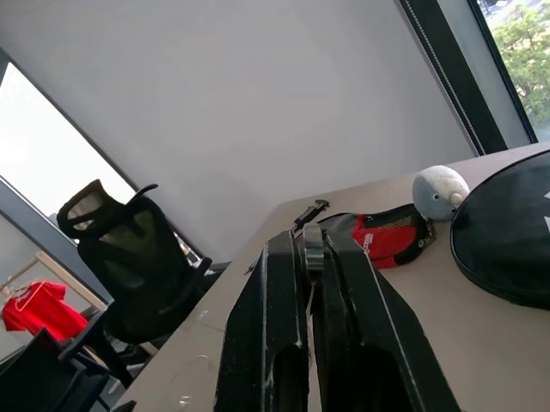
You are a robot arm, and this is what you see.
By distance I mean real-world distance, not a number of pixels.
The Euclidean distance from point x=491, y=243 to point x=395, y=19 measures 66.4 centimetres.
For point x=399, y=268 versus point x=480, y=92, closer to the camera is point x=399, y=268.
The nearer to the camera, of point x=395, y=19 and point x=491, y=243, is point x=491, y=243.
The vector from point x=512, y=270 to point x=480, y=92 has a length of 61.8 centimetres.
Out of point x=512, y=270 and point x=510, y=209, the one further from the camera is point x=510, y=209.
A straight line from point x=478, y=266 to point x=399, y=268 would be 11.4 centimetres long.
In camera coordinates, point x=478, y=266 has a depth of 35.8 centimetres.
